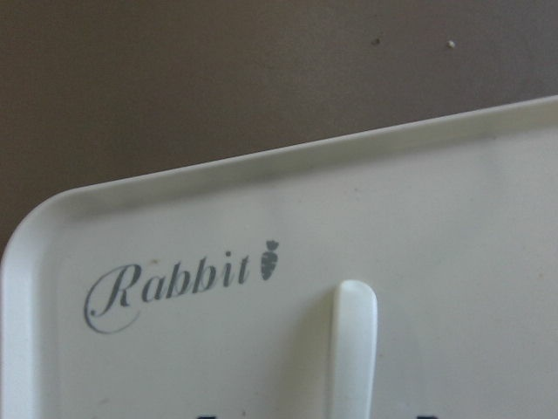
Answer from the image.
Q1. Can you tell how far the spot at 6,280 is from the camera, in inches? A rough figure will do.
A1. 7 inches

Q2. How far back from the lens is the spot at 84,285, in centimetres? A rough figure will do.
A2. 18 centimetres

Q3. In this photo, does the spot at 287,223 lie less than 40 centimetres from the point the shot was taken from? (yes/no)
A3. yes

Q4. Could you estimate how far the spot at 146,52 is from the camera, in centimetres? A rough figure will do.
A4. 21 centimetres

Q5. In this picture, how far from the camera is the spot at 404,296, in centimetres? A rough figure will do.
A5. 17 centimetres

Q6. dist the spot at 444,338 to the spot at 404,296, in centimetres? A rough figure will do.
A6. 2 centimetres

